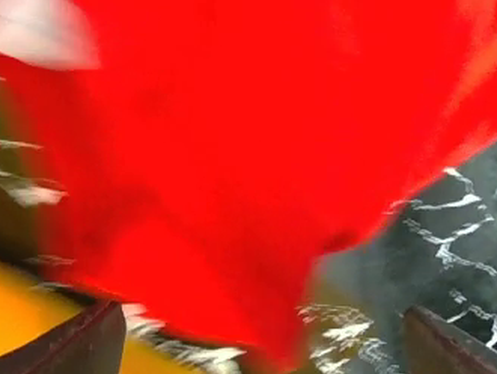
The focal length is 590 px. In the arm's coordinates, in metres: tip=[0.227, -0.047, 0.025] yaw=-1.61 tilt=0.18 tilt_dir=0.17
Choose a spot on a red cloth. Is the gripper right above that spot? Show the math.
Red cloth: at (237, 103)
Where the gripper would land: (264, 277)
Offset right in the image ~ -0.007 m
Offset up in the image ~ 0.050 m
Image right, in the arm's axes = (cos(yaw), sin(yaw)) = (cos(-1.61), sin(-1.61)) = (-0.039, -0.999)
Image up, in the arm's axes = (-sin(yaw), cos(yaw)) = (0.999, -0.039)
Move = offset right * image right + offset up * image up = -0.007 * (-0.039, -0.999) + 0.050 * (0.999, -0.039) = (0.050, 0.005) m
Target = tip + move = (0.227, -0.047) + (0.050, 0.005) = (0.277, -0.042) m
Distance to move = sqrt(0.050**2 + 0.005**2) = 0.050 m
Lined up (within 0.02 m)? 0.050 >= 0.02, so no
